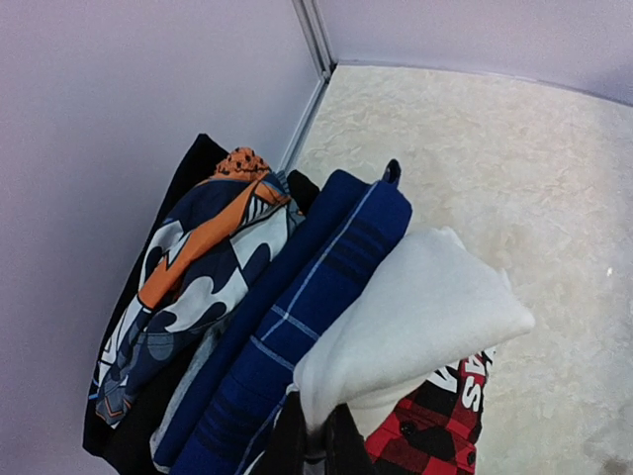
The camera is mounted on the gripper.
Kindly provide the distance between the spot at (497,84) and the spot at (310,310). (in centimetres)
about 53.3 cm
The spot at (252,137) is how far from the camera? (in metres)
about 0.471 m
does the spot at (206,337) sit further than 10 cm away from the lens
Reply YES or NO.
YES
